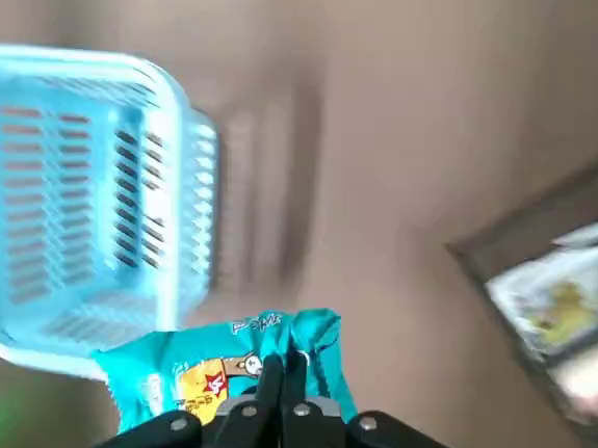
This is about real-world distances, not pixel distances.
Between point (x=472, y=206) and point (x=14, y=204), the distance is 54.1 cm.
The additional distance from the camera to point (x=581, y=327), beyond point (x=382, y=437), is 35.0 cm.
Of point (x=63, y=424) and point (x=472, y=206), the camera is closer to point (x=472, y=206).
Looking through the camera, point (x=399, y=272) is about 53.7 cm away.
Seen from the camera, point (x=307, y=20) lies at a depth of 50.6 cm.
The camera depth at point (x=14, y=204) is 45.4 cm.
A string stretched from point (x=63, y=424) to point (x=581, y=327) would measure 78.4 cm.
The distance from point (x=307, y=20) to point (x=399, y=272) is 34.5 cm.
